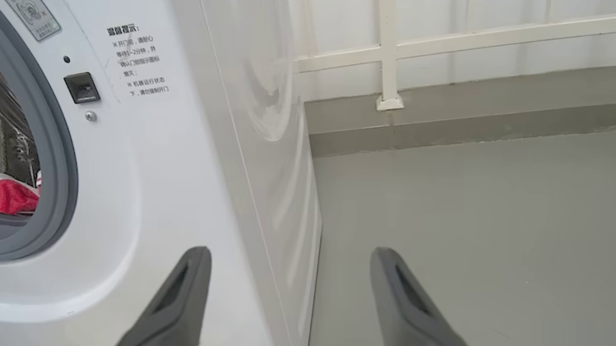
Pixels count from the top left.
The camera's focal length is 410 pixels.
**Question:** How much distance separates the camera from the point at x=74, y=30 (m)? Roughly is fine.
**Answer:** 0.27

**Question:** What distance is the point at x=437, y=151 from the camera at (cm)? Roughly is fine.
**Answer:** 106

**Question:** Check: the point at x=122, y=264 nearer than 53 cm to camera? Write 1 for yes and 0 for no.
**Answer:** 1

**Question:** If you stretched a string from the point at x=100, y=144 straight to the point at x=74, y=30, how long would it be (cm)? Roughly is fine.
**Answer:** 9

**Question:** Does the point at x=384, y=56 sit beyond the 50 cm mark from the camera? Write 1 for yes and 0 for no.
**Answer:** 1

